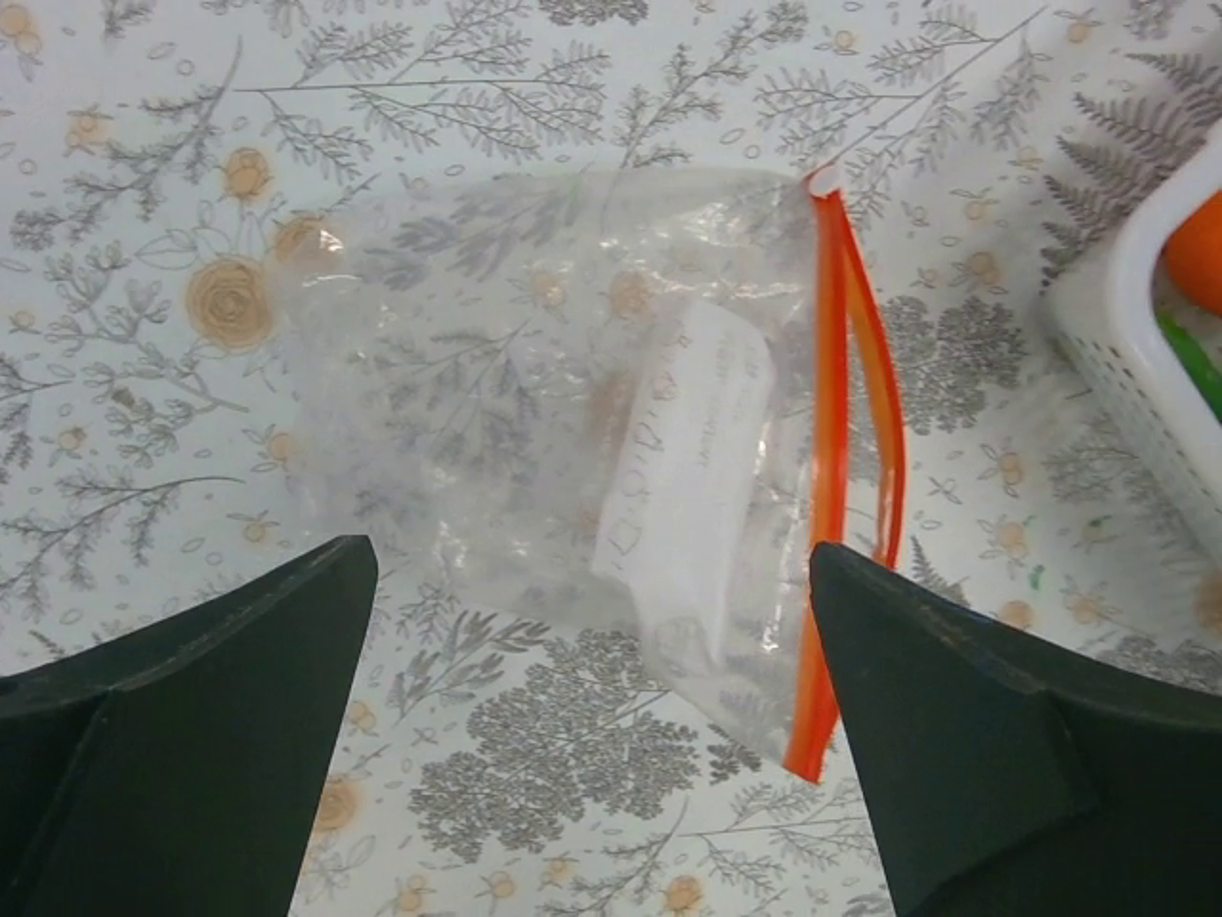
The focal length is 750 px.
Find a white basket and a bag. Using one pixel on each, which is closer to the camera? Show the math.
White basket: pixel (1100, 300), depth ≈ 24.9 cm
Bag: pixel (575, 381), depth ≈ 34.2 cm
Comparison: 24.9 < 34.2
Closer: white basket
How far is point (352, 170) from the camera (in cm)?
32.2
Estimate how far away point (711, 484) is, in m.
0.25
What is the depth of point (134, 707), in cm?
7.4
